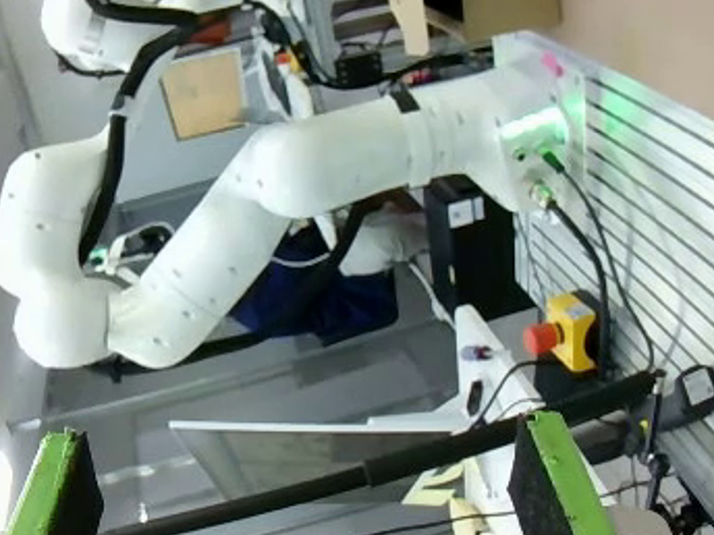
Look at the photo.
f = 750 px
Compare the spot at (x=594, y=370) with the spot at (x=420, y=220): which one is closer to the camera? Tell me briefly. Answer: The spot at (x=594, y=370), by the look of it.
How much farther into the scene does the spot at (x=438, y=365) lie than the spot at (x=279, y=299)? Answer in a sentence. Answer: It's 3.0 feet farther away.
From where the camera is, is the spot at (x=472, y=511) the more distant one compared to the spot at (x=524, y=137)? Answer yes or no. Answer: yes
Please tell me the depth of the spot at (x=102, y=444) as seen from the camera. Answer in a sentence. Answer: Its depth is about 12.7 feet.
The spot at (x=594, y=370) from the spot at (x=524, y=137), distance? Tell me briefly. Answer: About 1.0 feet, straight-line.
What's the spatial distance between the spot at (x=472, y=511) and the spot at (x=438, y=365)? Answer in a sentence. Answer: I get 8.6 feet.
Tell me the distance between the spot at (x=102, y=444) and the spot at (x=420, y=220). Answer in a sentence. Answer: I'd say 7.3 feet.
